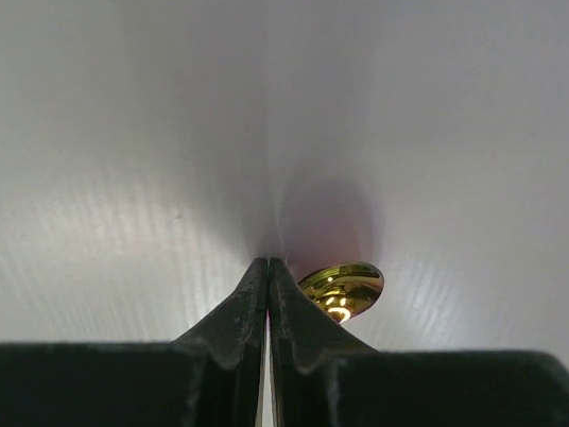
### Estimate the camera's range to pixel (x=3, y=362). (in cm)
3.2 cm

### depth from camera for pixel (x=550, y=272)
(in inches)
6.8 in

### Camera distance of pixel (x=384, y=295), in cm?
16.8 cm

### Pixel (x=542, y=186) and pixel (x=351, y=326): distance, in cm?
8.9 cm

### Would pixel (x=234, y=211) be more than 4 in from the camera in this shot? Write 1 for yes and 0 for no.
1

